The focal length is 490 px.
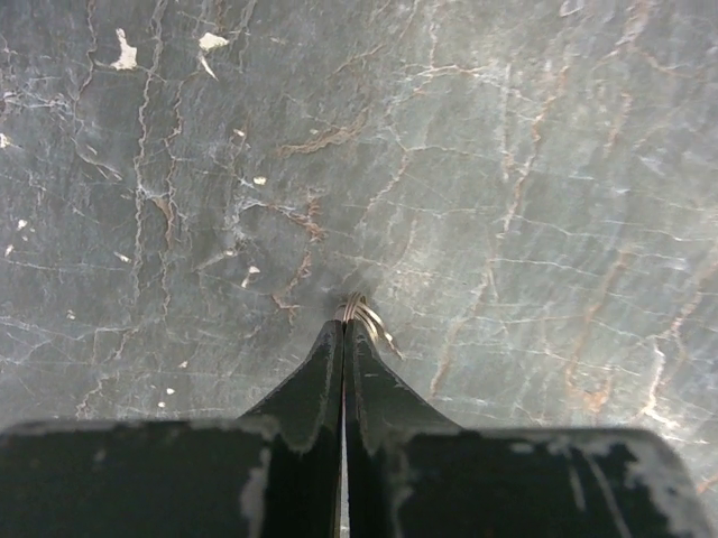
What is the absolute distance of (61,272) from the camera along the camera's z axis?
161 mm

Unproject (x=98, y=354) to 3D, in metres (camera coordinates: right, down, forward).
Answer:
(-0.095, 0.031, 0.175)

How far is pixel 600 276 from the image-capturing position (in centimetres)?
18.3

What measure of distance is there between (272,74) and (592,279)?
135 mm

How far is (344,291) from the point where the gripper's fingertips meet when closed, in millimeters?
28

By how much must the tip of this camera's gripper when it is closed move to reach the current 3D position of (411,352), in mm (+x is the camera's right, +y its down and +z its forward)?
(25, 13, 39)

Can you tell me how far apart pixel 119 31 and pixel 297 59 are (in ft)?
0.166

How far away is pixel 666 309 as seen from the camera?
192mm

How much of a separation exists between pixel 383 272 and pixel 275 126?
6.2 cm

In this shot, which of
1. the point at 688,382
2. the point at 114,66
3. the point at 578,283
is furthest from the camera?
the point at 688,382

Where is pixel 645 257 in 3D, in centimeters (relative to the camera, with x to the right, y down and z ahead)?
(10.7, -0.4, 18.1)

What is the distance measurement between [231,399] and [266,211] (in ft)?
0.255

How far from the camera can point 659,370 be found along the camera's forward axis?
0.203 meters

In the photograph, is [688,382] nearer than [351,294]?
No

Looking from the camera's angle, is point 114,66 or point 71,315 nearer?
point 114,66

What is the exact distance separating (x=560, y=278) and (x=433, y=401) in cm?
6.9

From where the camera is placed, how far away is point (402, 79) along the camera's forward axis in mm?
148

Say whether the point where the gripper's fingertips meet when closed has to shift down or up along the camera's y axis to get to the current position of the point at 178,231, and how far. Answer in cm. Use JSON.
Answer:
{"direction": "up", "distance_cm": 3.2}

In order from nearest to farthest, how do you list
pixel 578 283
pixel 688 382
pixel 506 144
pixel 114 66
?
pixel 114 66, pixel 506 144, pixel 578 283, pixel 688 382

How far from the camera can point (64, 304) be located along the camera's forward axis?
0.166 meters

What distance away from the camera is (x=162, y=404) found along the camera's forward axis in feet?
0.610

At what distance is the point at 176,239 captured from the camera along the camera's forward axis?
0.527 ft

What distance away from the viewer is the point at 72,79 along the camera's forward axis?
139 millimetres

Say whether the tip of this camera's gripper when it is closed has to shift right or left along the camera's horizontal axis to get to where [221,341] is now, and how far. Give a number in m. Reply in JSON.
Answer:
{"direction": "left", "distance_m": 0.046}

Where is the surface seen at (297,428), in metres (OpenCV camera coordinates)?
(-0.009, 0.024, 0.072)

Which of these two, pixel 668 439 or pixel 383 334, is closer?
pixel 383 334

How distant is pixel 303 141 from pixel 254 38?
0.032 metres
